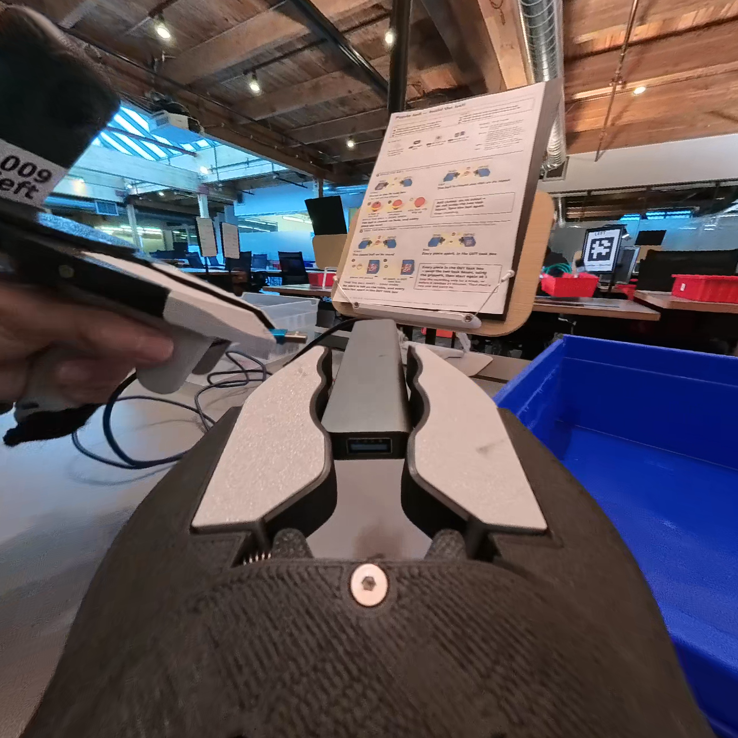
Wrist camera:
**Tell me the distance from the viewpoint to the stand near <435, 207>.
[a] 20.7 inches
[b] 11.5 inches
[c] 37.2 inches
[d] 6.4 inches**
a

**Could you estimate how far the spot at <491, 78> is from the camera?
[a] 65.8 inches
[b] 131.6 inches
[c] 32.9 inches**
b

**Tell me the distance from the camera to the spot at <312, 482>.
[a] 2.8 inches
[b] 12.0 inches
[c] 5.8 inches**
a

